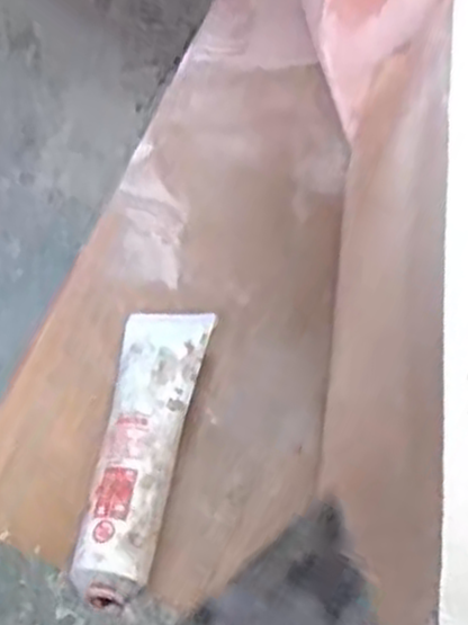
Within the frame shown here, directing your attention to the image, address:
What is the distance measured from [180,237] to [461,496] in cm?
28.2

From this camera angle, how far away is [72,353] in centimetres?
47.9

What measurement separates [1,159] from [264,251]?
1133 mm

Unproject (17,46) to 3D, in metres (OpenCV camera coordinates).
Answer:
(-0.400, -0.485, 1.670)

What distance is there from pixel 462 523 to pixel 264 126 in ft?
1.129

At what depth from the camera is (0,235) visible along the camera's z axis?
4.797 ft

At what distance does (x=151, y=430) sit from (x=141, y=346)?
2.38 inches

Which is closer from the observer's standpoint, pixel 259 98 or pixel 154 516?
pixel 154 516

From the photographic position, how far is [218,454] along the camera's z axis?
452 mm

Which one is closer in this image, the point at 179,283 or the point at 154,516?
the point at 154,516

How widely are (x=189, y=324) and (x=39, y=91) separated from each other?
1253mm

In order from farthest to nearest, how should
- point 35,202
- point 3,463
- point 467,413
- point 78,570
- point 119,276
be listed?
1. point 35,202
2. point 119,276
3. point 3,463
4. point 78,570
5. point 467,413

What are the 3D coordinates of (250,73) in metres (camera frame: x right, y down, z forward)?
(0.010, -0.153, 0.597)

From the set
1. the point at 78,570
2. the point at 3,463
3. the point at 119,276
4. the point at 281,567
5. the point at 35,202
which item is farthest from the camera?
the point at 35,202

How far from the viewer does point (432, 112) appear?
0.406 m

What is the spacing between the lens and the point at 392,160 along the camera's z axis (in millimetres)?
430

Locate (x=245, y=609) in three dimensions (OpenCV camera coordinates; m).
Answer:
(0.003, 0.082, 0.240)

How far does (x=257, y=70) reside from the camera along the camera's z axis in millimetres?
600

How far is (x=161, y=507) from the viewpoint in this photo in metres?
0.415

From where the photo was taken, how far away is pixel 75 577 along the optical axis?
39.0 cm

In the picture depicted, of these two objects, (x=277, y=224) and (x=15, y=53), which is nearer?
(x=277, y=224)

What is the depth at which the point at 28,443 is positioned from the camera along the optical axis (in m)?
0.455

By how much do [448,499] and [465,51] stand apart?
21.3 centimetres
